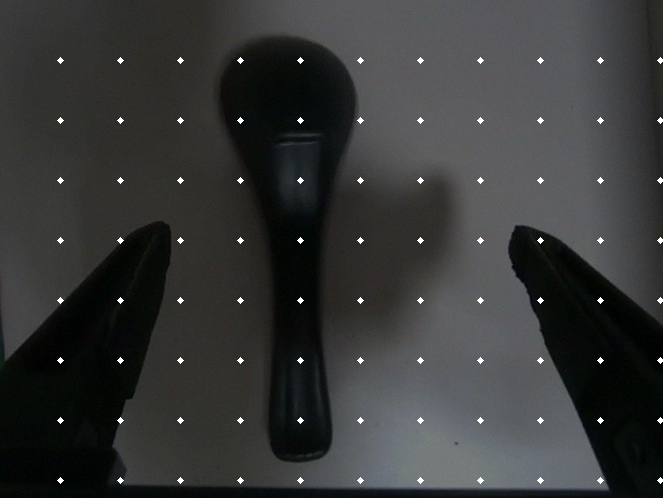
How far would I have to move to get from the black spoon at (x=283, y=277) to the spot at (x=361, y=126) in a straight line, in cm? 6.4 centimeters.
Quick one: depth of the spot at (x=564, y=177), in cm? 18.3 centimeters.
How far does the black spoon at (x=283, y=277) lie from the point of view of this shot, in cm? 16.4 centimeters.
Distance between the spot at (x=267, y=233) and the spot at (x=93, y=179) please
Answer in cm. 6.7 centimeters.
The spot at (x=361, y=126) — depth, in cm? 17.2 centimeters.
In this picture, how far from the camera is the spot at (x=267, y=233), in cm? 16.6 centimeters.
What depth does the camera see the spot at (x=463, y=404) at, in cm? 18.8 centimeters.
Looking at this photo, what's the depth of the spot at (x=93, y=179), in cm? 16.0 centimeters.
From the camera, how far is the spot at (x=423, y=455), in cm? 18.4 centimeters.
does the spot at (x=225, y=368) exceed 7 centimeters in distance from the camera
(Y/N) Y.
